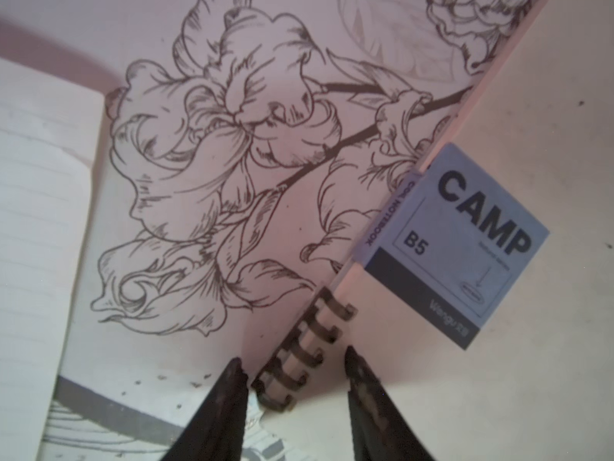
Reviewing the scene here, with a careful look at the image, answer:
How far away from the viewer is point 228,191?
0.096m

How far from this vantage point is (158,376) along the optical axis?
9.7cm

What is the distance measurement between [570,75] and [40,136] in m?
0.198

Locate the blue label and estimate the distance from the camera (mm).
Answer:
(464,239), 105 mm

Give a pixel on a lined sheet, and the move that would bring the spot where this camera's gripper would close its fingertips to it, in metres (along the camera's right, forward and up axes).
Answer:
(5,239), offset (-0.100, -0.012, 0.046)

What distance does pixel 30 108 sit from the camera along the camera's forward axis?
0.268 feet

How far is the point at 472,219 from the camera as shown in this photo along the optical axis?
10.4cm

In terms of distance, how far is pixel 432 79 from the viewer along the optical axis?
10.3 centimetres

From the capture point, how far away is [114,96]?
87mm

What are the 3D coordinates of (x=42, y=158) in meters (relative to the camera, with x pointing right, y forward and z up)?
(-0.090, 0.083, 0.023)

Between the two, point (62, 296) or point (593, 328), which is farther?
point (593, 328)

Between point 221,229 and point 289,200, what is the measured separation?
0.027 meters

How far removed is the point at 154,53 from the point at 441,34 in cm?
10.8

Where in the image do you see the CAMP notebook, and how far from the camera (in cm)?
(571,139), 10.8 cm

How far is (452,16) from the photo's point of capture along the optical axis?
102 millimetres

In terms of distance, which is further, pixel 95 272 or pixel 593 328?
pixel 593 328

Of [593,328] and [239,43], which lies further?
[593,328]

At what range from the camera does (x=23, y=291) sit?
87mm

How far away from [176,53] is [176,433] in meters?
0.133

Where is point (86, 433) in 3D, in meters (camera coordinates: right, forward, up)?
(-0.083, 0.095, -0.071)
